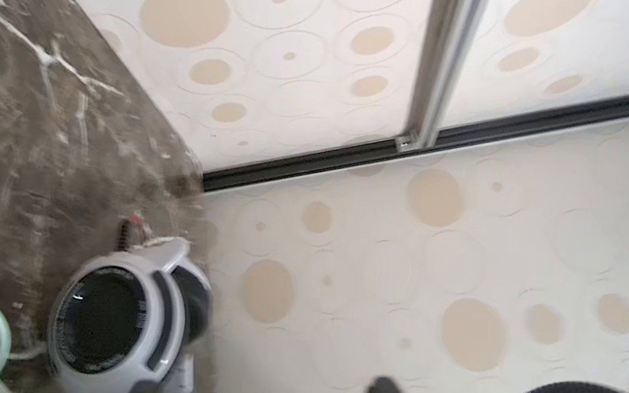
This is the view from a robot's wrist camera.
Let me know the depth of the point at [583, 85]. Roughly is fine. 84cm.
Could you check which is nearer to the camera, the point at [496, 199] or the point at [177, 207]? The point at [177, 207].
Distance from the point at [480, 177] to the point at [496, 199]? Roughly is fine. 5cm.
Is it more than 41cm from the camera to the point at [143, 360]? No.
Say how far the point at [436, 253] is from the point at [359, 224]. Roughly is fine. 14cm.
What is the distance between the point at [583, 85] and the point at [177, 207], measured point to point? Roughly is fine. 71cm.
